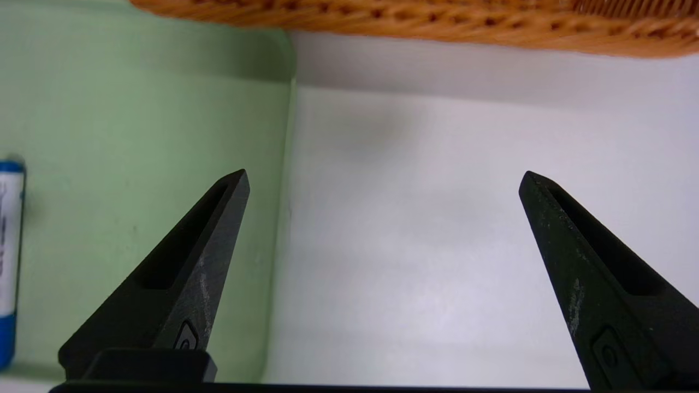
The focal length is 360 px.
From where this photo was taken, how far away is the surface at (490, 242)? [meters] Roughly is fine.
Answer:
Around 0.25 meters
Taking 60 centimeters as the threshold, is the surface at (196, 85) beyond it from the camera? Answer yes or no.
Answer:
No
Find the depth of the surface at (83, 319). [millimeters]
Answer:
Around 250 millimeters
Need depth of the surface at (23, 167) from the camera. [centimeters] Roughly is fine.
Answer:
Around 25 centimeters
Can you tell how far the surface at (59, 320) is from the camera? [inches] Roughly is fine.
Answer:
Around 10 inches
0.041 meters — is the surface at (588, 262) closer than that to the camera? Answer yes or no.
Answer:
No
